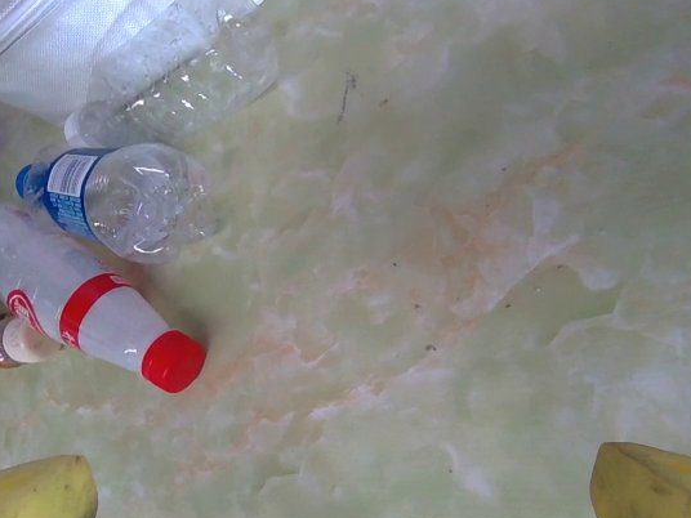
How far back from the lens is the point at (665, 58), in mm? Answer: It's 197mm away.
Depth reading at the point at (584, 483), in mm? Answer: Depth: 183mm.
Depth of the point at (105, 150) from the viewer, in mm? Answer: 272mm, roughly.
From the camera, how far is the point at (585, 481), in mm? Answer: Roughly 183mm.
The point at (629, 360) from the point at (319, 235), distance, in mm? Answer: I get 146mm.
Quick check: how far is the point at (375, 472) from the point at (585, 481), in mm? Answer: Approximately 85mm.
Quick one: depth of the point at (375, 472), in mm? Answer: It's about 220mm away.
